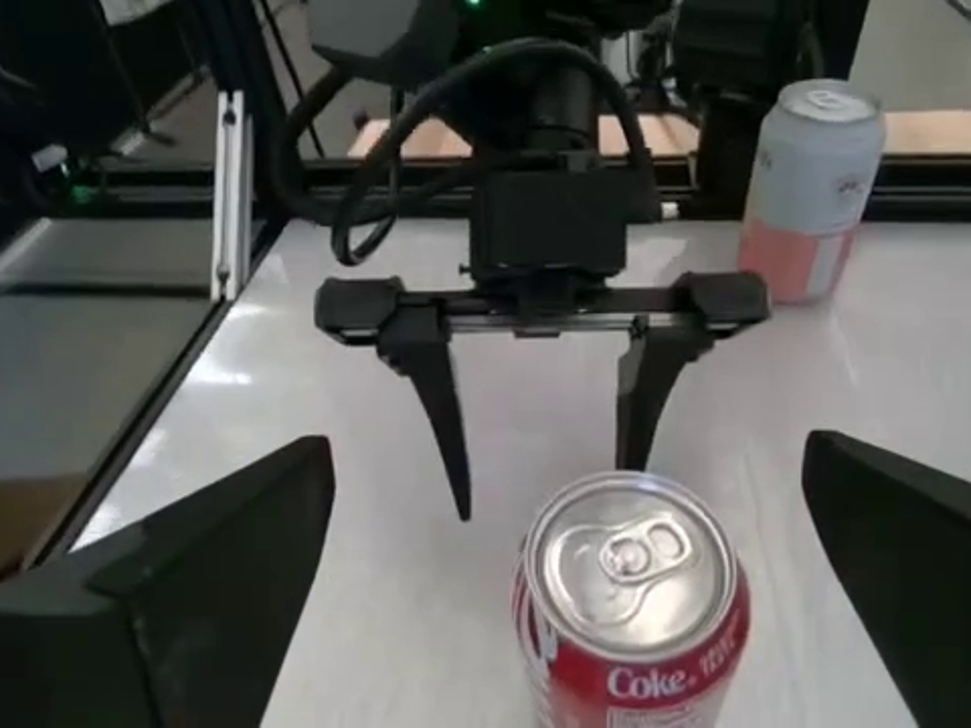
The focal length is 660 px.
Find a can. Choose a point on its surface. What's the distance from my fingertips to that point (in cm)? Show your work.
Where the fingertips would meet: pixel (570, 475), depth ≈ 10.9 cm
Can: pixel (822, 138), depth ≈ 34.3 cm
Ahead = object depth − fingertip depth = 34.3 − 10.9 = 23.4 cm
Right of the fingertips ≈ 15.6 cm
Down from the fingertips ≈ -13.7 cm
Total distance = √(ahead² + right² + down²) = √(23.4² + 15.6² + (-13.7)²) = 31.3 cm
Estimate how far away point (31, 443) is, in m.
0.376
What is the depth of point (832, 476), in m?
0.098
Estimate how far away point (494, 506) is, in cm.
32.5
